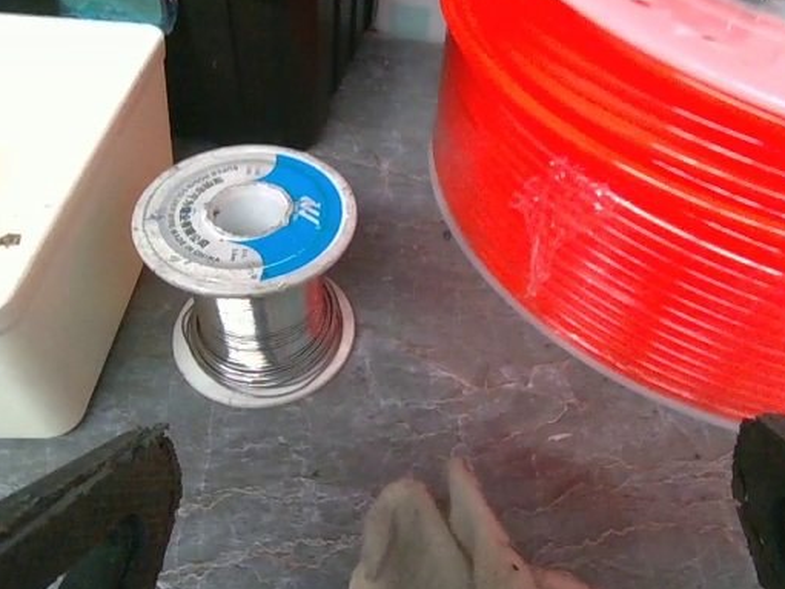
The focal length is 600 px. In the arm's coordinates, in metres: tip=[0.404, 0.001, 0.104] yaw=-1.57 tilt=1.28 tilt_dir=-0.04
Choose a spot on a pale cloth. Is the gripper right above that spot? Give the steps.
Pale cloth: at (438, 559)
Spot straight below the gripper: (403, 587)
Offset right in the picture ≈ 0.007 m
Offset up in the picture ≈ 0.004 m
Picture right, in the arm's axes = (cos(yaw), sin(yaw)) = (cos(-1.57), sin(-1.57)) = (0.001, -1.000)
Picture up, in the arm's axes = (-sin(yaw), cos(yaw)) = (1.000, 0.001)
Move = offset right × picture right + offset up × picture up = 0.007 × (0.001, -1.000) + 0.004 × (1.000, 0.001) = (0.004, -0.007) m
Target = tip + move = (0.404, 0.001) + (0.004, -0.007) = (0.408, -0.006) m
Length of the move = √(0.004² + (-0.007)²) = 0.008 m
Lined up (within 0.02 m)? 0.008 < 0.02, so yes
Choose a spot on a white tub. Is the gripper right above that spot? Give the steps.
White tub: at (39, 205)
Spot straight below the gripper: (403, 587)
Offset right in the picture ≈ -0.107 m
Offset up in the picture ≈ 0.077 m
Picture right, in the arm's axes = (cos(yaw), sin(yaw)) = (cos(-1.57), sin(-1.57)) = (0.001, -1.000)
Picture up, in the arm's axes = (-sin(yaw), cos(yaw)) = (1.000, 0.001)
Move = offset right × picture right + offset up × picture up = -0.107 × (0.001, -1.000) + 0.077 × (1.000, 0.001) = (0.077, 0.107) m
Target = tip + move = (0.404, 0.001) + (0.077, 0.107) = (0.481, 0.108) m
Length of the move = √(0.077² + 0.107²) = 0.132 m
Lined up (within 0.02 m)? 0.132 ≥ 0.02, so no
